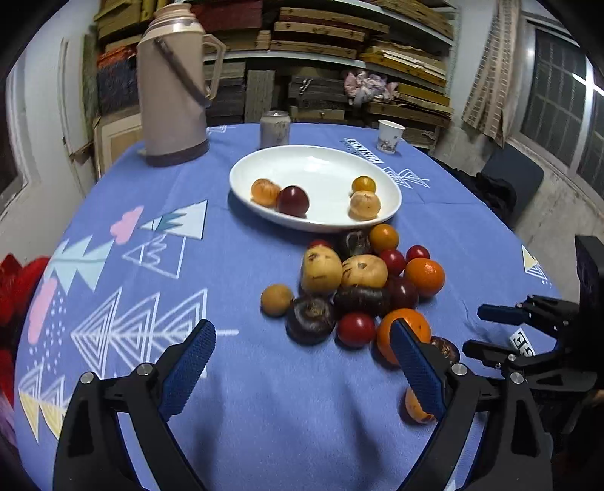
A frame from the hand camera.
The picture puts the surface at (478, 138) at a depth of 1149 mm.
The picture puts the surface at (360, 273) at a depth of 208 mm.
The picture puts the surface at (340, 78) at a depth of 1201 mm.
